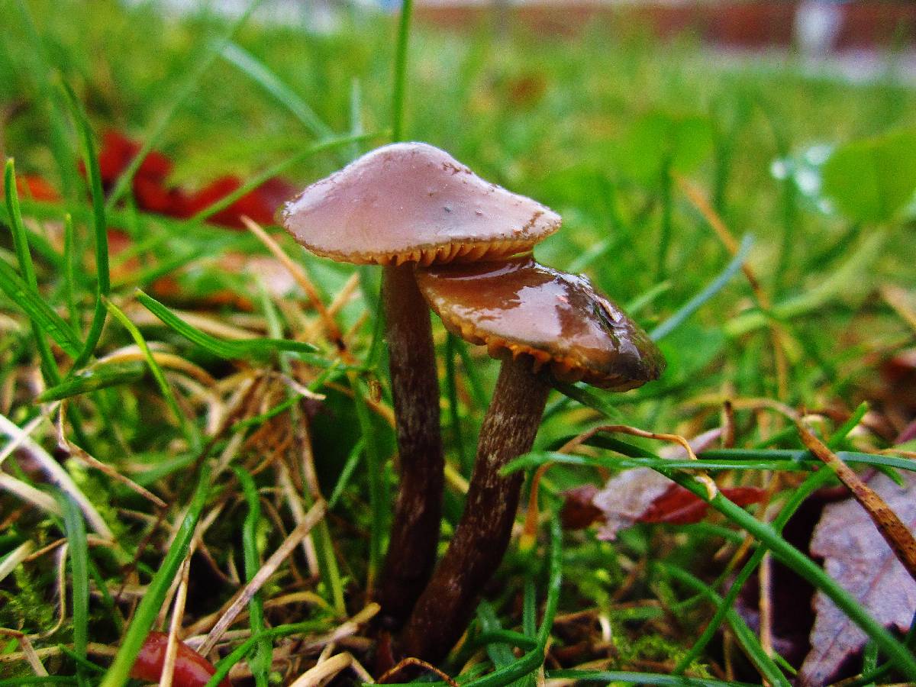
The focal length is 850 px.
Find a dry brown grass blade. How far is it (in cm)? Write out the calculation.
Location: (264, 575)
Opposite edges: (200, 650), (324, 502)
Size in pixels = sqrt((324 - 200)^2 + (650 - 502)^2) = 193 px
Real size: about 2.0 cm
Distance from the camera = focal length * real size / size in pixels = 850 * 2.0 / 193 = 8.8 cm
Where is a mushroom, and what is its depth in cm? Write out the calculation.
Location: (399, 238)
Opposite edges: (395, 627), (414, 143)
Size in pixels = sqrt((414 - 395)^2 + (627 - 143)^2) = 484 px
Real size: about 4.8 cm
Distance from the camera = focal length * real size / size in pixels = 850 * 4.8 / 484 = 8.4 cm
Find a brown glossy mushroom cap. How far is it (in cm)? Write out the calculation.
Location: (412, 211)
Opposite edges: (283, 209), (558, 217)
Size in pixels = sqrt((558 - 283)^2 + (217 - 209)^2) = 275 px
Real size: about 2.6 cm
Distance from the camera = focal length * real size / size in pixels = 850 * 2.6 / 275 = 8.0 cm
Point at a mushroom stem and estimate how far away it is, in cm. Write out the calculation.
Location: (411, 448)
Opposite edges: (398, 627), (411, 264)
Size in pixels = sqrt((411 - 398)^2 + (627 - 264)^2) = 363 px
Real size: about 4.0 cm
Distance from the camera = focal length * real size / size in pixels = 850 * 4.0 / 363 = 9.4 cm
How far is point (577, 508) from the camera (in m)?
0.10
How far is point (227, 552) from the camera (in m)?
0.10
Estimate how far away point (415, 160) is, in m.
0.08
